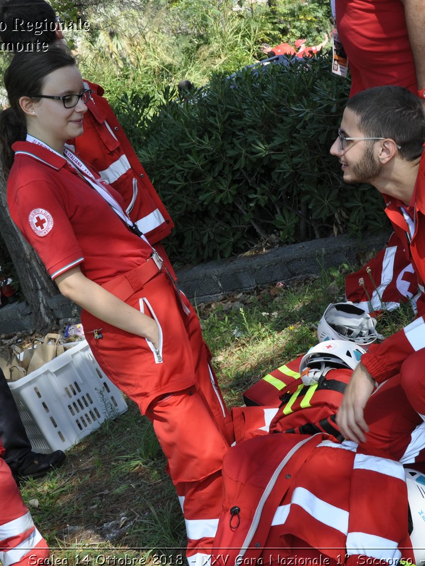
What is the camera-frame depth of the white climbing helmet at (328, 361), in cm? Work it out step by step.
Opposite edges: (299, 371), (364, 348)
True size across the line of sight ≈ 35.3 cm
Apparent size = sqrt((364 - 299)^2 + (371 - 348)^2) = 69 px
Focal length ≈ 720 px
Distance = focal length * true size / apparent size = 720 * 35.3 / 69 = 368.3 cm
